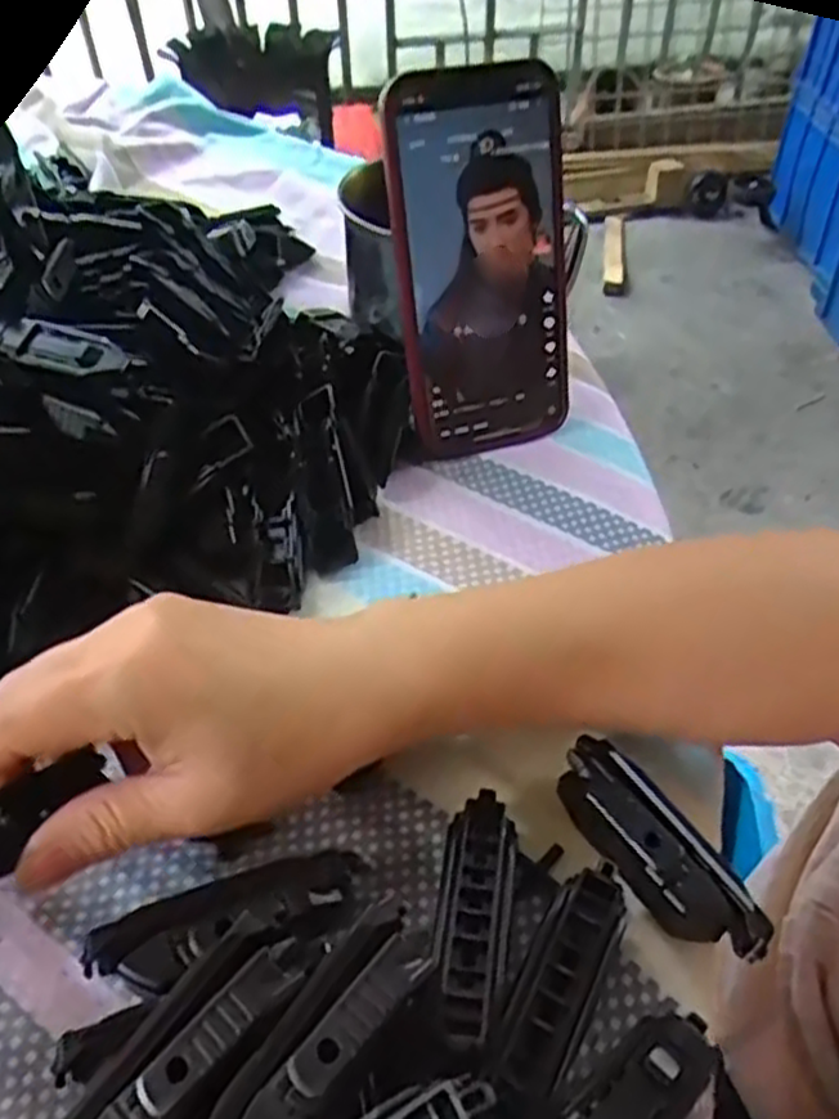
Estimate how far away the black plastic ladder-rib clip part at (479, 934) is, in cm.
25.6
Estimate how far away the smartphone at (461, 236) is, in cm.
38.5
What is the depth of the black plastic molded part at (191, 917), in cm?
26.0
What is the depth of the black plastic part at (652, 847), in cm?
27.6
